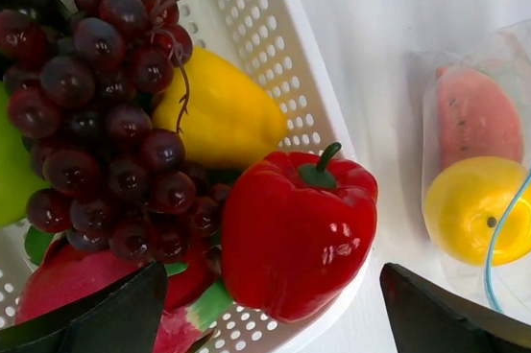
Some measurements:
1. What distance separates the white basket located at <258, 30> from the camera? Use a full sentence.
From the lens, the white basket located at <258, 30> is about 22.8 centimetres away.
2. For alignment with the red watermelon slice located at <478, 120>, is a left correction of the hand required?
no
3. Compute the distance between the fingertips and the green apple located at <5, 182>. Use a full sentence.
Measured from the fingertips, the green apple located at <5, 182> is 14.1 centimetres away.
4. Horizontally speaking, is the white basket located at <258, 30> right of the tool tip?
no
5. What depth would a depth sensor at the camera report for the red watermelon slice located at <478, 120>? Use a full sentence.
The red watermelon slice located at <478, 120> lies at roughly 30.3 centimetres from the camera.
